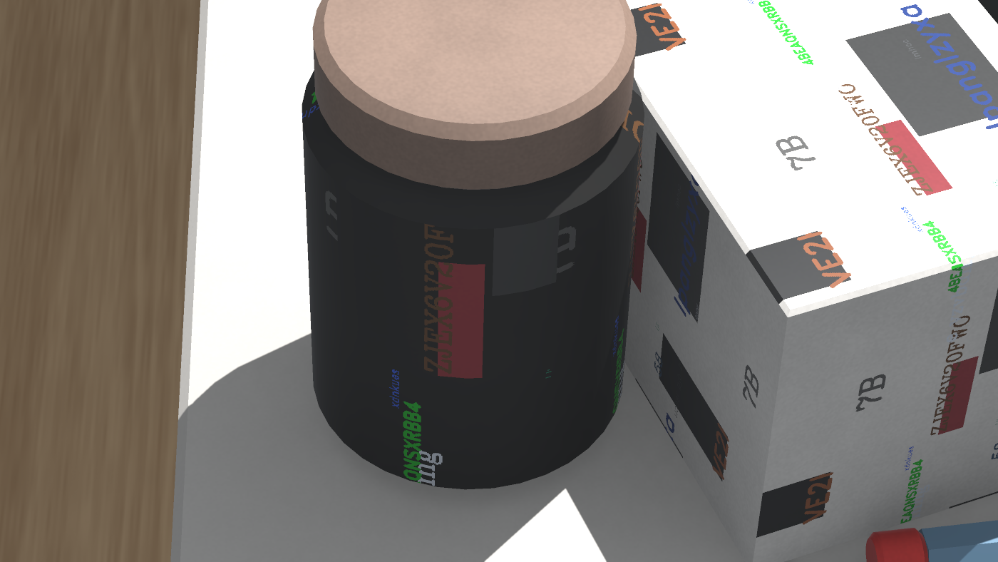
What distance is the jar located at <470, 230> from the camera at? Use centimetres. Reply in plain English.
The camera's distance to the jar located at <470, 230> comes out to 45.3 centimetres.

What's the depth to pixel <88, 487>? Use centimetres. Reply in plain English.
From the lens, pixel <88, 487> is about 149.2 centimetres away.

What distance is pixel <302, 204> from the camera at? Use centimetres. Reply in plain English.
By my estimate, pixel <302, 204> is 56.3 centimetres from the camera.

Pixel <199, 41> or pixel <534, 165>: which one is nearer the camera? Reply in plain English.
Of pixel <199, 41> and pixel <534, 165>, the camera is closer to pixel <534, 165>.

What's the distance to pixel <528, 282> from the camera position? Use centimetres. Reply in plain English.
From where the picture was taken, pixel <528, 282> is about 46.5 centimetres away.

